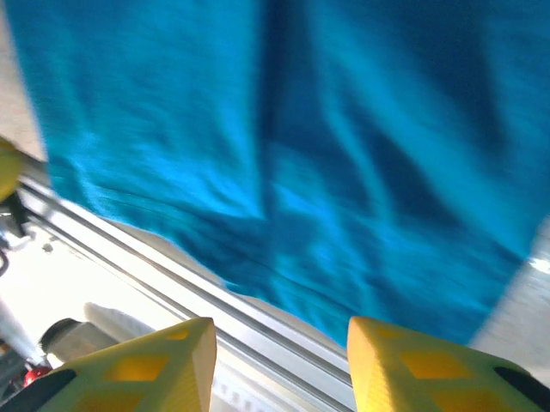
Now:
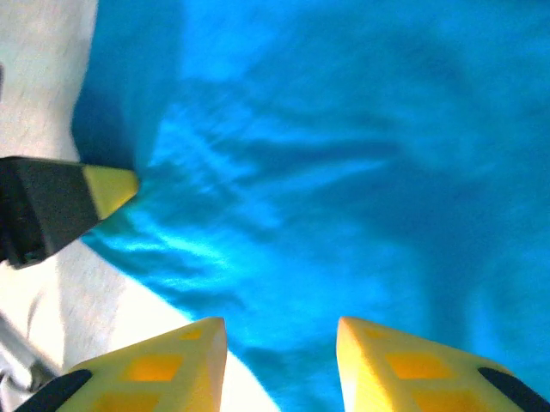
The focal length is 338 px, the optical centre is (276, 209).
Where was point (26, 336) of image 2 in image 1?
out of view
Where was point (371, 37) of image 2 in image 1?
out of view
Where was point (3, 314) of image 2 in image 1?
out of view
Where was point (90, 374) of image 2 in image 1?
on the gripper
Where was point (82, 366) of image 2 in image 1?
on the gripper
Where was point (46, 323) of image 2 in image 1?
out of view
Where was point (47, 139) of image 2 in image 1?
out of view
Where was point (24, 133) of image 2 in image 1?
out of view
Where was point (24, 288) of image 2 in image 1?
out of view
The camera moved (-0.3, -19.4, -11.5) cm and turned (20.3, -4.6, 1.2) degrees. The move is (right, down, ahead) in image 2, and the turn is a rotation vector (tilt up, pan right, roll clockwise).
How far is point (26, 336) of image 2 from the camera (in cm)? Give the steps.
In image 1: out of view, so can't triangulate
Depth ≈ 49.1 cm
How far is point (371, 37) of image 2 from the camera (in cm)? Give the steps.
In image 1: out of view, so can't triangulate
Depth ≈ 14.2 cm
